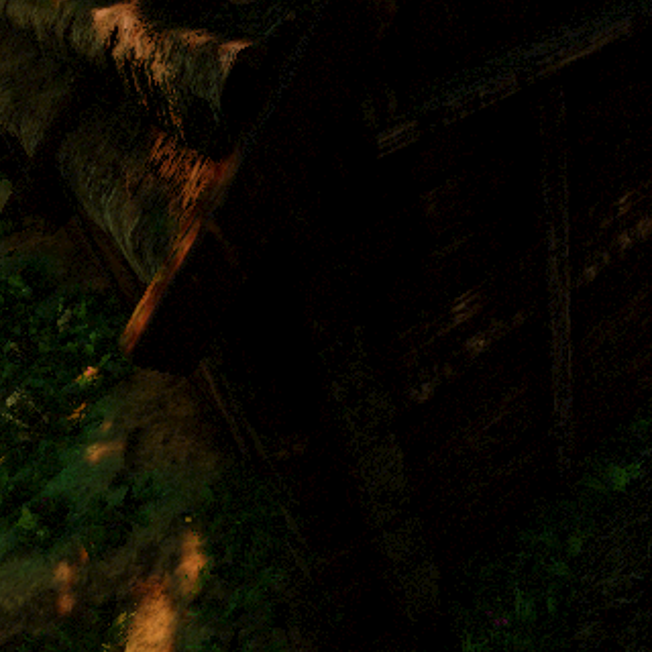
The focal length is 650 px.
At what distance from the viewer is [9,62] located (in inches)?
234

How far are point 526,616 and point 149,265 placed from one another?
3.36 metres

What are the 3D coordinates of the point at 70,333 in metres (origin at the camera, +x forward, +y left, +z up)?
(9.76, 3.50, -0.06)

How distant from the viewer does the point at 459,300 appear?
3.86 m

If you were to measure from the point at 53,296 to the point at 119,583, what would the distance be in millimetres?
6179

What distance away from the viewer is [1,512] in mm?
7550

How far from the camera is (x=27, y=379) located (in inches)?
379

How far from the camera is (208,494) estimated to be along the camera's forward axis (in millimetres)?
6493

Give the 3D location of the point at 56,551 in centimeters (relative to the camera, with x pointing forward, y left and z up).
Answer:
(653, 242, -205)

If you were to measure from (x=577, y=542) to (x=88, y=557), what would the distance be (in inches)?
170

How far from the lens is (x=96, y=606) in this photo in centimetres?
581

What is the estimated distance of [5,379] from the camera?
388 inches

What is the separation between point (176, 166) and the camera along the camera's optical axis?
3.12m

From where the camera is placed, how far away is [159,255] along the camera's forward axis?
2.99 metres

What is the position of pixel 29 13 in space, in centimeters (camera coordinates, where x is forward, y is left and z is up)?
(517, 220, 239)
